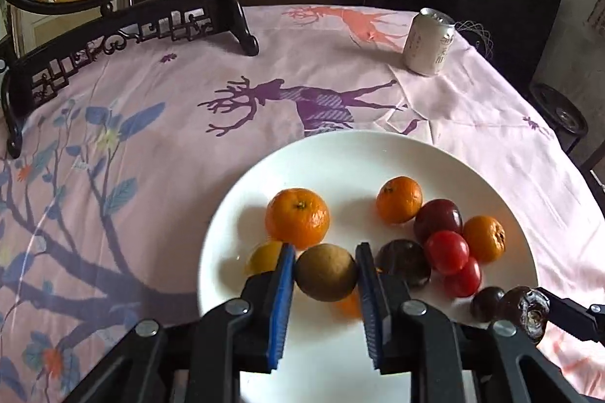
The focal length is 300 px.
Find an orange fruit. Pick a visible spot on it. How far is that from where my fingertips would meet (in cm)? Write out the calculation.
Where the fingertips would meet: at (323, 252), depth ≈ 13.1 cm
Orange fruit: at (298, 215), depth ≈ 19.8 cm
Ahead = object depth - fingertip depth = 19.8 - 13.1 = 6.7 cm
Right of the fingertips ≈ -1.7 cm
Down from the fingertips ≈ -0.7 cm
Straight-line distance = √(ahead² + right² + down²) = √(6.7² + (-1.7)² + (-0.7)²) = 6.9 cm
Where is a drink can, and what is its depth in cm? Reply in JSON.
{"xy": [431, 34], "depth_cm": 36.1}
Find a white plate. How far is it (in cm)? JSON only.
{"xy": [324, 396], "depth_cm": 15.2}
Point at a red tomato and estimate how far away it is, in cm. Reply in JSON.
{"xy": [447, 253], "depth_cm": 18.4}
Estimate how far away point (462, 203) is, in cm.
24.9
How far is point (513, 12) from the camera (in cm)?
97.4
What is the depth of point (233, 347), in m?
0.065
